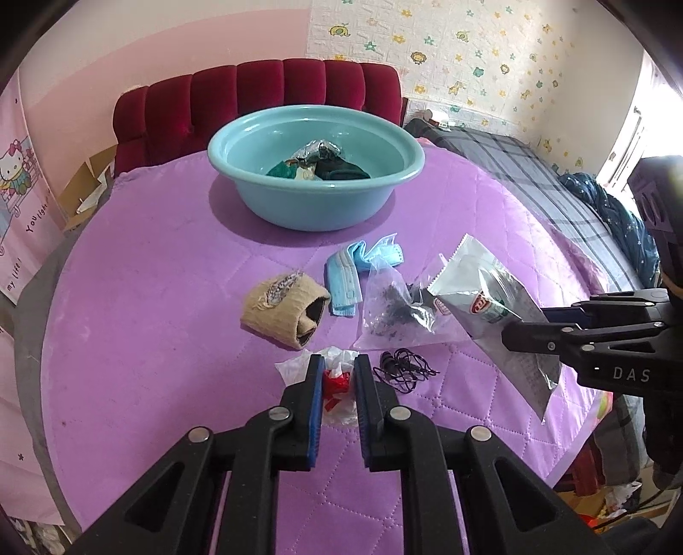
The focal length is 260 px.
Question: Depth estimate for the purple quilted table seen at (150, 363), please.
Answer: Approx. 20 cm

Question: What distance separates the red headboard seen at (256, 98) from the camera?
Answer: Approx. 76 cm

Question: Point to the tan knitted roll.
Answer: (284, 311)

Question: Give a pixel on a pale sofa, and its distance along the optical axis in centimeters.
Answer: Pale sofa not found

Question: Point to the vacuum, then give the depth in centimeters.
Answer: Not in this picture

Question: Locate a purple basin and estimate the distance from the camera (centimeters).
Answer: Not found

